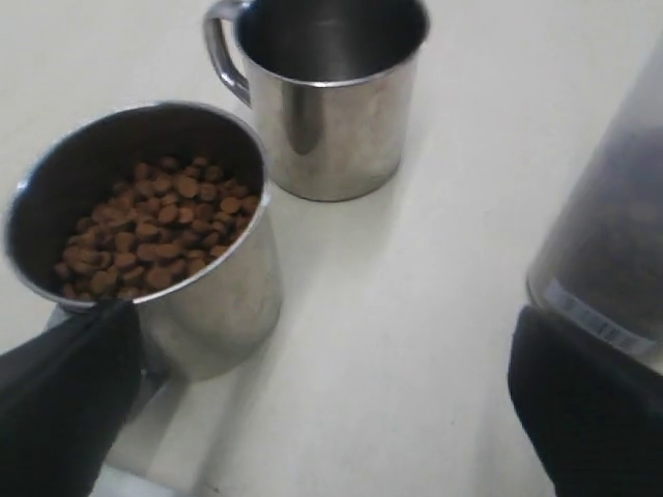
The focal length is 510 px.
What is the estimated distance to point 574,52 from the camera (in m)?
0.299

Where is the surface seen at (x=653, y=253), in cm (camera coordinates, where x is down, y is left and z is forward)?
(0.8, -9.1, 14.4)

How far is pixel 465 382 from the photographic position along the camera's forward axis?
11.3 cm

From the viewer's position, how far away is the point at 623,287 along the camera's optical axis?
15.8 cm

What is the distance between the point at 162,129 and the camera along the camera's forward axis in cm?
18.8

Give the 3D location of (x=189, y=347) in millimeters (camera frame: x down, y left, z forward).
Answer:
(40, 46, 169)

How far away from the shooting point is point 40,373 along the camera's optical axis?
0.238ft

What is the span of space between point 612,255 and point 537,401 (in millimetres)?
91

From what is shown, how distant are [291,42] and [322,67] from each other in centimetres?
2.3

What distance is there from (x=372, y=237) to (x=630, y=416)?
0.161 m

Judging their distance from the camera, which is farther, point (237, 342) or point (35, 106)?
point (35, 106)

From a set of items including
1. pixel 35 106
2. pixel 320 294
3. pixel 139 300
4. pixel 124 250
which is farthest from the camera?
pixel 35 106

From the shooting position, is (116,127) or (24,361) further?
(116,127)

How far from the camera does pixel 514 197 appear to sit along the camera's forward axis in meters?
0.240

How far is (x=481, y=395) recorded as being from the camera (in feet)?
0.345

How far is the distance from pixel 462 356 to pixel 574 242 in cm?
7.9

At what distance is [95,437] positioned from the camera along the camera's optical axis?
7.3 centimetres

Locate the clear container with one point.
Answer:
(622, 207)
